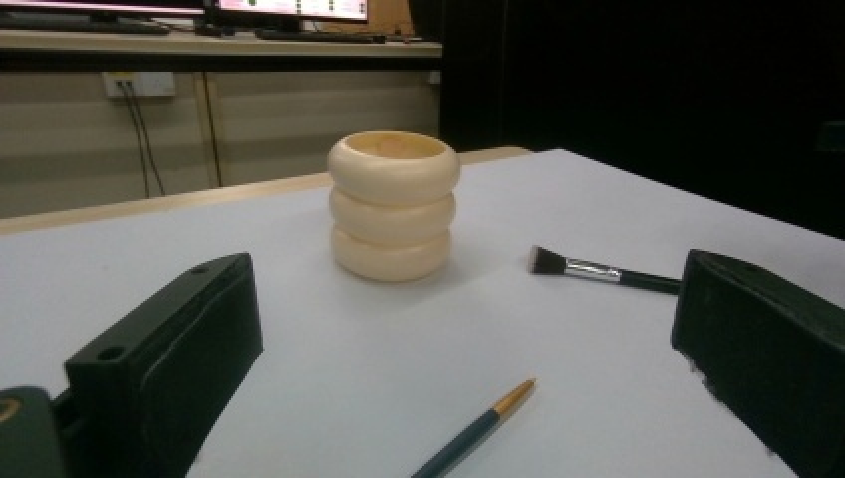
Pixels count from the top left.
check: width of the cream ribbed holder < 0.2 m? True or false?

True.

Check which of the brush seen at (547, 263) and the cream ribbed holder is farther from the camera.

The brush.

distance from the brush seen at (547, 263) to the cream ribbed holder seen at (395, 168)?

0.158 m.

